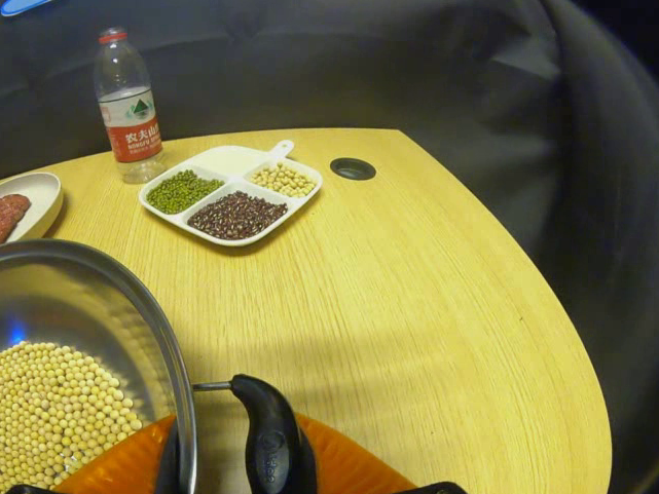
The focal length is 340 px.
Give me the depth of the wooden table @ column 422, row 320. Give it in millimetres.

228mm

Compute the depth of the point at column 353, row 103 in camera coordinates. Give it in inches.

18.5in

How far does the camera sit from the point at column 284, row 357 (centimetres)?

19.2cm

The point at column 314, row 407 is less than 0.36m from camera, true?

yes

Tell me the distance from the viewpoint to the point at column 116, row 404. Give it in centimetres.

14.2cm

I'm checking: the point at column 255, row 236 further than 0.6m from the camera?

no

